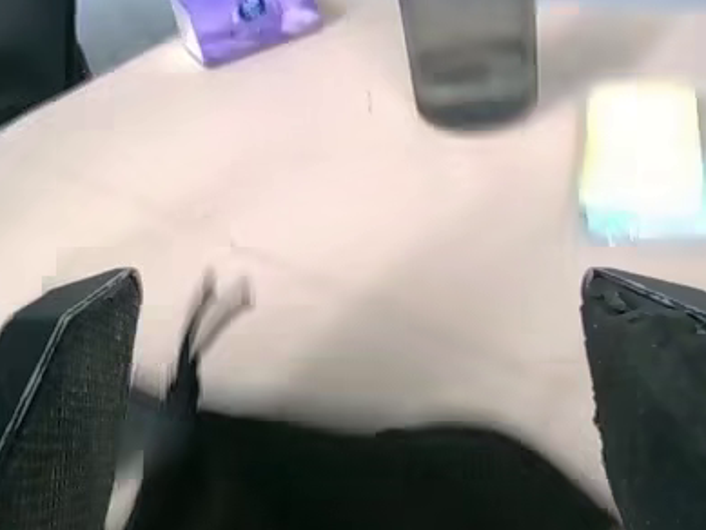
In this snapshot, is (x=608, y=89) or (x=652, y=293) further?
(x=608, y=89)

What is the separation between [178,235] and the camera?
0.447m

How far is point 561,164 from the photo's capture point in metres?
0.418

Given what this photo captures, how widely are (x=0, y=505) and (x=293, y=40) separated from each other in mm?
668

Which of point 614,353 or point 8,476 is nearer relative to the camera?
point 8,476

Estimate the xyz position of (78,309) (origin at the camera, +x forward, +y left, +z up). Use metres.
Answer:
(0.077, 0.030, -0.005)

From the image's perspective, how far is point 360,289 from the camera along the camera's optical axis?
0.367 m

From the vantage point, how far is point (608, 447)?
94 millimetres

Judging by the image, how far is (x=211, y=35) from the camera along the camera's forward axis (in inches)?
25.32

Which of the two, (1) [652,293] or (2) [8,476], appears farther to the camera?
(1) [652,293]

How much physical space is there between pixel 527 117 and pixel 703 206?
0.145m

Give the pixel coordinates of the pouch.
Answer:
[343, 525]

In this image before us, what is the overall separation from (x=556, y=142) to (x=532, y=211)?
73 millimetres

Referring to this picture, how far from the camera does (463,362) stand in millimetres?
315

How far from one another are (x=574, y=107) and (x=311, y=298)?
22.3 centimetres

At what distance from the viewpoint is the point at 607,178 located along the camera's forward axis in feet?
1.247

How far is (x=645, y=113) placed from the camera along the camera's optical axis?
16.44 inches

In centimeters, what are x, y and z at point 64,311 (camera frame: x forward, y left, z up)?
(7.6, 3.2, -0.5)
